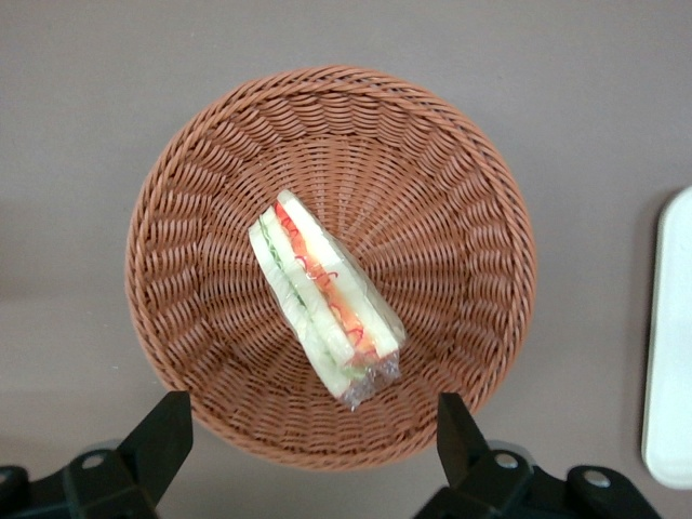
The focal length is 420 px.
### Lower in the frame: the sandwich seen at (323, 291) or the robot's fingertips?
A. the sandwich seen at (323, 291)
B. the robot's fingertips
B. the robot's fingertips

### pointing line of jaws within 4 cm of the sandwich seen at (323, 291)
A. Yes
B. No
A. Yes

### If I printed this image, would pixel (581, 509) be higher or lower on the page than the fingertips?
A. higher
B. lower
B. lower

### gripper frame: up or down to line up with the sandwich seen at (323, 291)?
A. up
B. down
A. up

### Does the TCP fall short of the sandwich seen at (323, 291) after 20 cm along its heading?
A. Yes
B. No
B. No

